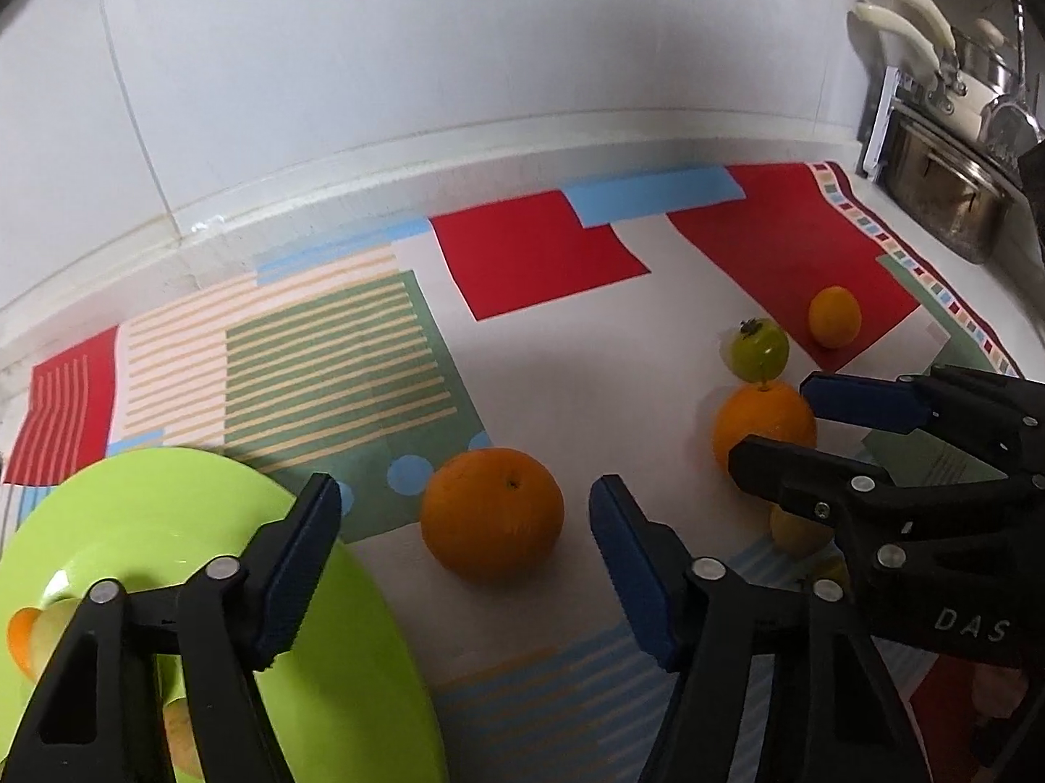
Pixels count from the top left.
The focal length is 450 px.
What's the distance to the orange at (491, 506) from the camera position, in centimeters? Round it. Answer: 11
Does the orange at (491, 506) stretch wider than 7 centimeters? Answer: No.
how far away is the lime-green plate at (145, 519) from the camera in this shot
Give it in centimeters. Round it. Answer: 13
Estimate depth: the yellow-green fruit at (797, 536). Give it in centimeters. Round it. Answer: 11
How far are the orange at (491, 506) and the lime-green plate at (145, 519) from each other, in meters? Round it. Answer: 0.13
